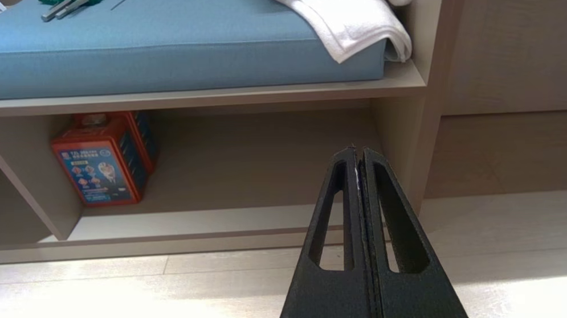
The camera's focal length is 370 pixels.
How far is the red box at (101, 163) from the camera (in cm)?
88.3
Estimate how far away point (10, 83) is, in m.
0.609
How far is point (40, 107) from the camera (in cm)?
61.9
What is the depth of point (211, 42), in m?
0.601
